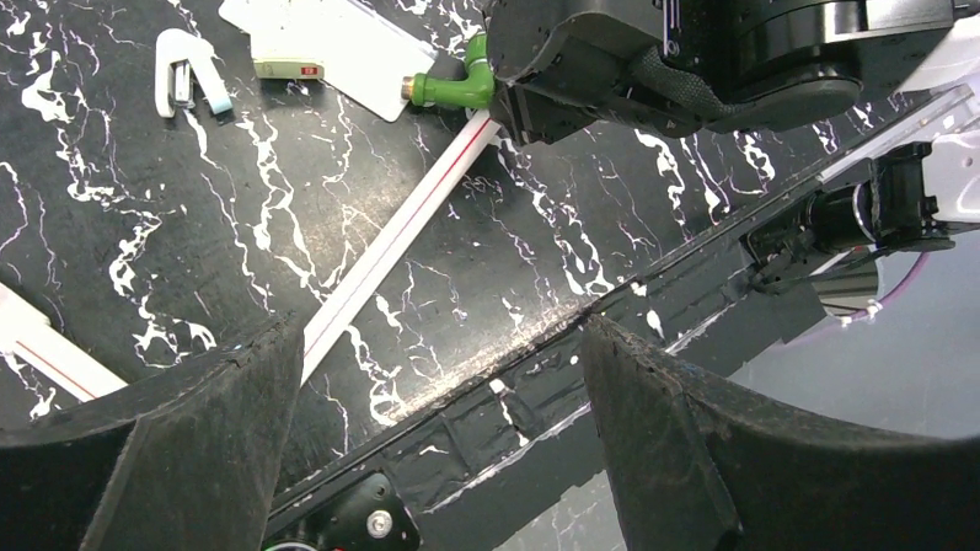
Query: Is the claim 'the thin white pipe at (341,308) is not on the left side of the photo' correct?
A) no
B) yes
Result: A
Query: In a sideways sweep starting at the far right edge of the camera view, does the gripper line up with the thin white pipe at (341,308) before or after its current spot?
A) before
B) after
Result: B
